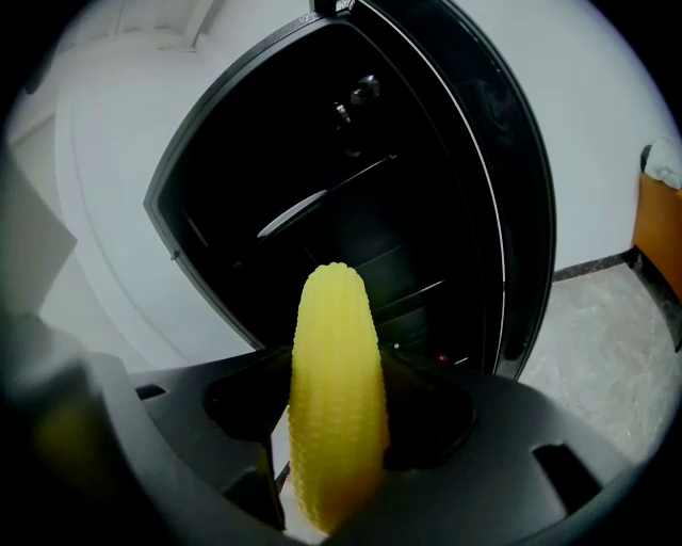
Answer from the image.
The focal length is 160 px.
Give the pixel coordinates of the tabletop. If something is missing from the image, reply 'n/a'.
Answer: n/a
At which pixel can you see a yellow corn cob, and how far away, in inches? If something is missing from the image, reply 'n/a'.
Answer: (336, 396), 3 in
